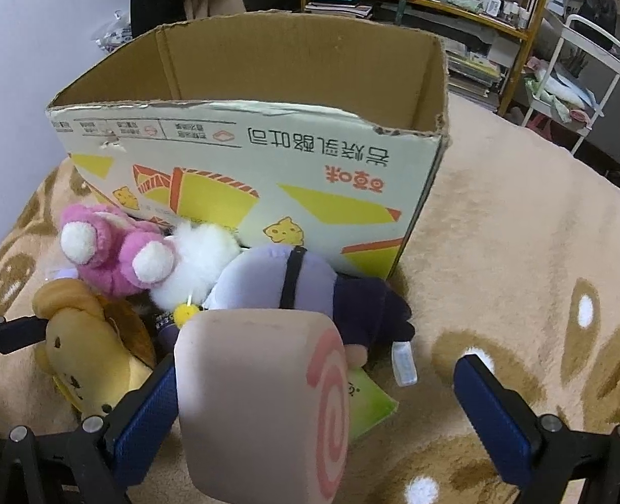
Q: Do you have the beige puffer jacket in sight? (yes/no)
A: no
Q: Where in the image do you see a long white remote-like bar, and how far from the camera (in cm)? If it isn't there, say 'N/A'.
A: N/A
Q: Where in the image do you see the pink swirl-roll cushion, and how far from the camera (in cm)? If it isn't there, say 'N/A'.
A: (x=263, y=417), 8.1 centimeters
